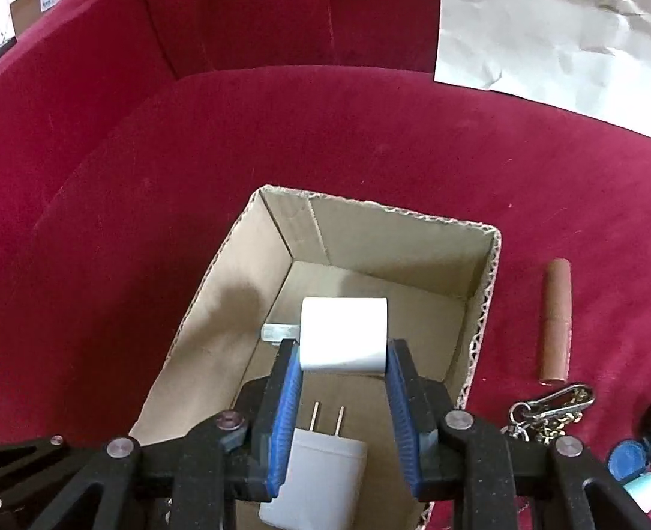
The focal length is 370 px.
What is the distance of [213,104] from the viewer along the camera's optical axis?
36.6 centimetres

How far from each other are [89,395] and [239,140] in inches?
9.75

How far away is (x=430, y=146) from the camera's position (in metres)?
0.266

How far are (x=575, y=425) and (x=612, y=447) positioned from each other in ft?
0.098

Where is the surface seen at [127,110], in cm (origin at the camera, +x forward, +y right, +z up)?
(42.0, -27.3, 20.7)

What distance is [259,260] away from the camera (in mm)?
193

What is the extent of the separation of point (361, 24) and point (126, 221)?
0.990 feet

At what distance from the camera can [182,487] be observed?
0.056m

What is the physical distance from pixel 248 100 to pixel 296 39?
0.097 meters

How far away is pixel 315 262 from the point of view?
0.739 ft

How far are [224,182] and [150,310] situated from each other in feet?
0.390

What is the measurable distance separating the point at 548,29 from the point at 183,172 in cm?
36.0

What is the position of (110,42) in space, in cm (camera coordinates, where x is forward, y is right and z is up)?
(36.1, -28.9, 28.7)

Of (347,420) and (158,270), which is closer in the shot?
(347,420)

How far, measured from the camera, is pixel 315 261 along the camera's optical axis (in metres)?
0.225

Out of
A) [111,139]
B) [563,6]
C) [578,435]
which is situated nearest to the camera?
[578,435]

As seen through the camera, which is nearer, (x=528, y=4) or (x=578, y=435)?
(x=578, y=435)

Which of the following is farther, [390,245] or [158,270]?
[158,270]

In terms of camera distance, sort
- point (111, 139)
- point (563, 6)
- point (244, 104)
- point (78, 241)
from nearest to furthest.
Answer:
point (563, 6), point (78, 241), point (244, 104), point (111, 139)

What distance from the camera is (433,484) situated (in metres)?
0.063

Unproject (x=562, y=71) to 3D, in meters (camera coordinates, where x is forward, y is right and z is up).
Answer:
(0.253, 0.216, 0.178)

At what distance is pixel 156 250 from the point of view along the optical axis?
0.267 metres

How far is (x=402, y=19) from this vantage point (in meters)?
0.303
